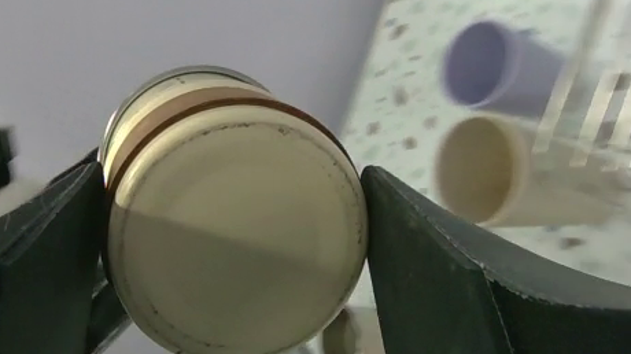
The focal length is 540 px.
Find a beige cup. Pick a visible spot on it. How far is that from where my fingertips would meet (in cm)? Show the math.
Where the fingertips would meet: at (234, 179), depth ≈ 14.9 cm
Beige cup: at (490, 180), depth ≈ 43.5 cm
Forward = object depth - fingertip depth = 43.5 - 14.9 = 28.6 cm
Right of the fingertips ≈ 20.4 cm
Down from the fingertips ≈ 3.6 cm
Straight-line distance = √(forward² + right² + down²) = √(28.6² + 20.4² + 3.6²) = 35.3 cm
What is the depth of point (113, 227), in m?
0.122
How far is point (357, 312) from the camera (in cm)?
57.4
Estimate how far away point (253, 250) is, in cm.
12.7
